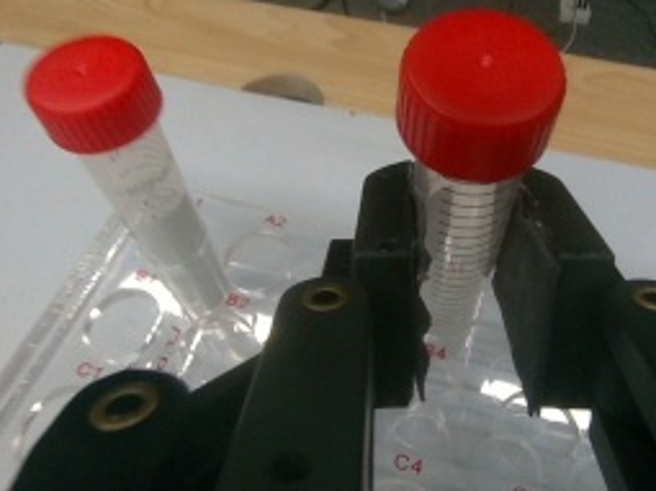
The width of the red cap at x=482, y=68 is 0.6 in.
